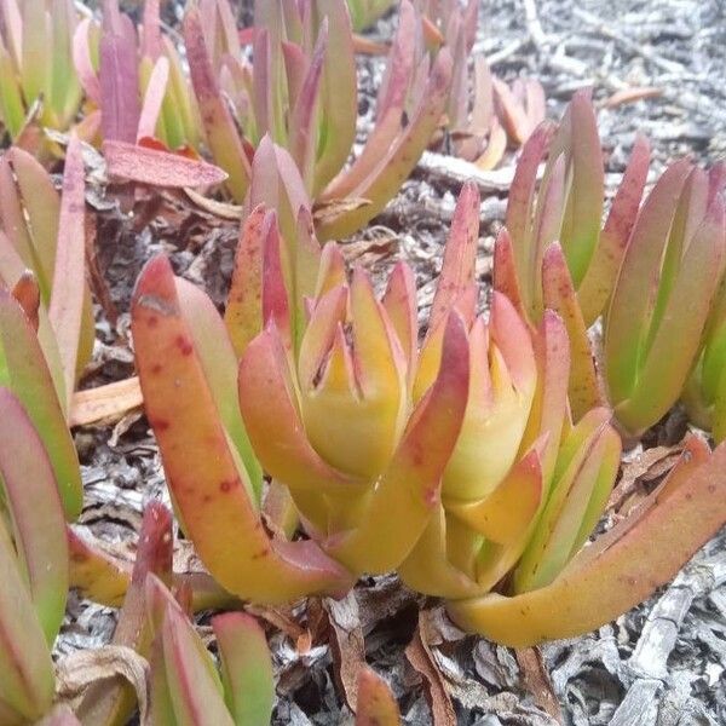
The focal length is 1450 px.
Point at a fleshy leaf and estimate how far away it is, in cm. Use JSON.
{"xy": [212, 460], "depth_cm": 29.4}
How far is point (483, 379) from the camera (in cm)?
31.0
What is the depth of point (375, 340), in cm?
30.2
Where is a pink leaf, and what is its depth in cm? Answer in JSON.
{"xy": [159, 167], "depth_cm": 45.8}
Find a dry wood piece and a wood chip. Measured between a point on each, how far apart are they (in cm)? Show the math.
Dry wood piece: pixel (105, 402), depth ≈ 42.2 cm
Wood chip: pixel (346, 644), depth ≈ 34.1 cm
Offset across the image ≈ 9.0 cm
Depth offset = 42.2 - 34.1 = 8.1 cm
Distance = √(offset across the image² + depth offset²) = √(9.0² + 8.1²) = 12.1 cm
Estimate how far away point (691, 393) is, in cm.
41.1
